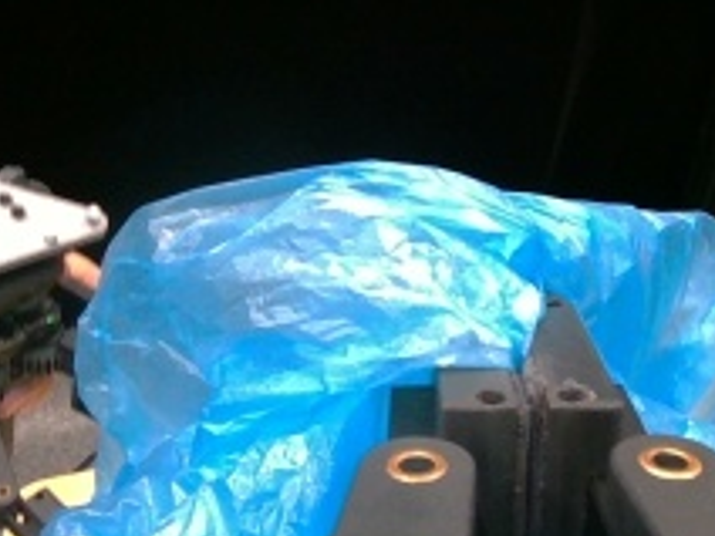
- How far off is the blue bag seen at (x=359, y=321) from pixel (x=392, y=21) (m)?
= 1.22
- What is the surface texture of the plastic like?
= It is wrinkled and glossy, with bright highlights along the creases.
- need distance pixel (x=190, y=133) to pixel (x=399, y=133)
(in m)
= 0.37
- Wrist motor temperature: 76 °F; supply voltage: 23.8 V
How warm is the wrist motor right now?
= The wrist motor is at 76 °F.
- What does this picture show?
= It shows a crinkled, translucent blue plastic bag behind the dark jaws of a gripper, against a black background.
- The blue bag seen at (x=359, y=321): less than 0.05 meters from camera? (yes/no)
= No
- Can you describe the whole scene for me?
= A shiny blue plastic bag spreads across the middle of the view, with dark gripper parts in front of it at the lower right. At the left edge there is some blurry equipment with a pale flat plate on top. The background above is almost entirely black.
